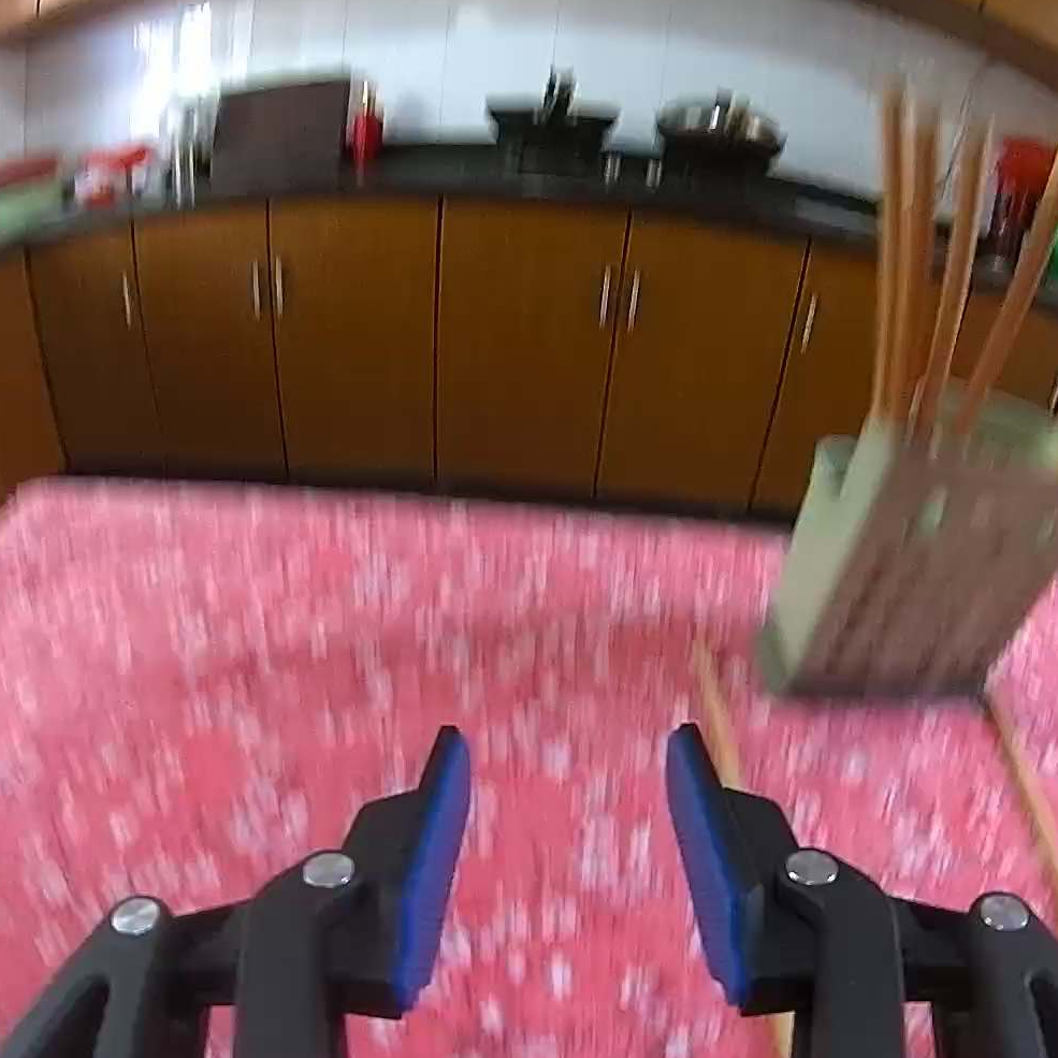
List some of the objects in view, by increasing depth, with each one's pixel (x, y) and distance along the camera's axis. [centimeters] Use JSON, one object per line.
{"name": "wooden stick", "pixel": [911, 325], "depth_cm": 17.0}
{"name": "metal pot", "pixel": [556, 122], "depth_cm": 115.3}
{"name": "metal pot", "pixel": [723, 131], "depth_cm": 115.7}
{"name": "red bottle", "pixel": [365, 131], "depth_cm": 138.6}

